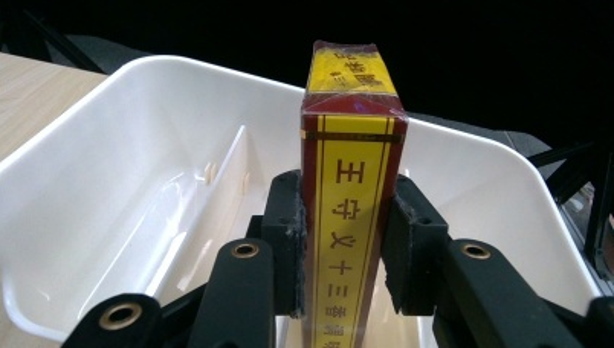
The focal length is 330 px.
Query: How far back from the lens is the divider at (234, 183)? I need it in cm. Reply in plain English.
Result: The divider at (234, 183) sits about 20.6 centimetres away.
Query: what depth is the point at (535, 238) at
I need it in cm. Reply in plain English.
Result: About 16.5 centimetres from the camera.
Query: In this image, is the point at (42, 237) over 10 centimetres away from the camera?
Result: Yes
